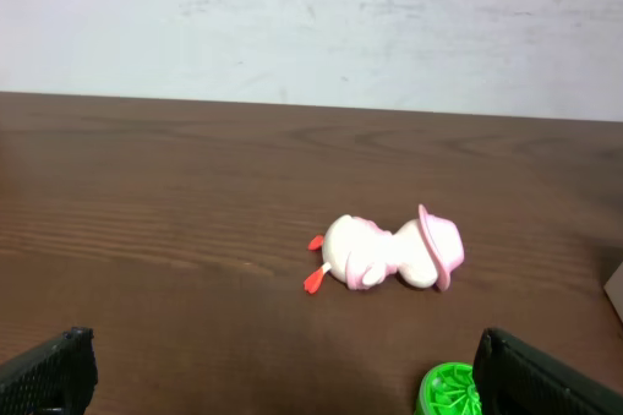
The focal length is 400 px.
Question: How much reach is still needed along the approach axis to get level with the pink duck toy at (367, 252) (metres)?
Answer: about 0.183 metres

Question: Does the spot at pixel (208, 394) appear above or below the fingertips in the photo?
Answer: below

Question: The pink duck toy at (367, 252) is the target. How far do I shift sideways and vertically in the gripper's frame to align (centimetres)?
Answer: right: 6.6 centimetres, down: 8.9 centimetres

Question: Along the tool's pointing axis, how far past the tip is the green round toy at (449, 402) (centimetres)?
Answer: about 7.9 centimetres

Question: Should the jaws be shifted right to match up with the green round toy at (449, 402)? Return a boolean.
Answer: true

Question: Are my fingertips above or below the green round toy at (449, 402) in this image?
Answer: above

